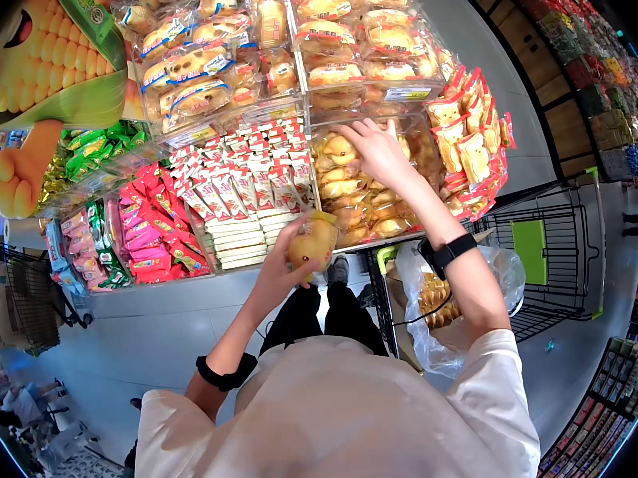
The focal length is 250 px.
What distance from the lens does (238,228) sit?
0.463 metres

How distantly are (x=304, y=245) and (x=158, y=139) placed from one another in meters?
0.284

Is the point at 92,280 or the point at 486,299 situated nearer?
the point at 486,299

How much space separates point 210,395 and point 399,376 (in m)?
0.277

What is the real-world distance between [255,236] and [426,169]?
38.5 cm

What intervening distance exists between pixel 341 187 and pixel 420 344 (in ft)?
1.381

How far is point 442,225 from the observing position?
0.953ft

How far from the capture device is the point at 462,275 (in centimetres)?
26.3

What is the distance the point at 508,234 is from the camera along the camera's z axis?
866 mm

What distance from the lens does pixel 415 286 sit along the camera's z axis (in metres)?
0.532

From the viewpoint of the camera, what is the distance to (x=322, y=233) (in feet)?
1.154

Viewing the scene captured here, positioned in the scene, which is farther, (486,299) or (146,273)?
(146,273)

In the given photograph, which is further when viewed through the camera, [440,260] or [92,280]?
[92,280]

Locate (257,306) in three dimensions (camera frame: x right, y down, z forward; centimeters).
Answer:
(-8.2, 9.2, 31.6)

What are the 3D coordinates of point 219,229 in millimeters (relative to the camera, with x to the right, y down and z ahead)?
(-200, -18, 464)

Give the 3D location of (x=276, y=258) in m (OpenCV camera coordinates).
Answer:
(-0.057, 0.026, 0.327)

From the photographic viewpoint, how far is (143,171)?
35.7 centimetres

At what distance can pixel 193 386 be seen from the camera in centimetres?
28.6

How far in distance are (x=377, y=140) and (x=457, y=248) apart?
185 millimetres

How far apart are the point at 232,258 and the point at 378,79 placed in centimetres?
43.1

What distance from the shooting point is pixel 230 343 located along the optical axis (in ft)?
1.011
